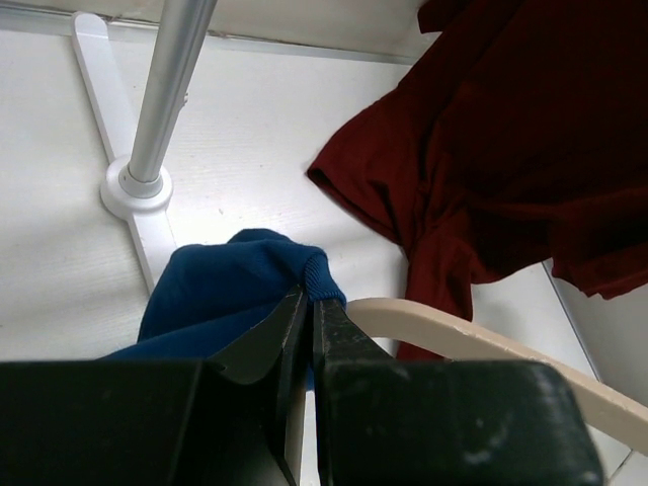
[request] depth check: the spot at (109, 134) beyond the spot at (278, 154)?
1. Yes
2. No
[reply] 2
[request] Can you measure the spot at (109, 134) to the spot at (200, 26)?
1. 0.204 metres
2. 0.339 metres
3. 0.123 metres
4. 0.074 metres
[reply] 1
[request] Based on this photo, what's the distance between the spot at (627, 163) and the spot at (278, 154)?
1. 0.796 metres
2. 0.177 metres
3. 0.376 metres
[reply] 3
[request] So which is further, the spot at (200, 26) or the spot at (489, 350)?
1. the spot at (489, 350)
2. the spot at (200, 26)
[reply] 2
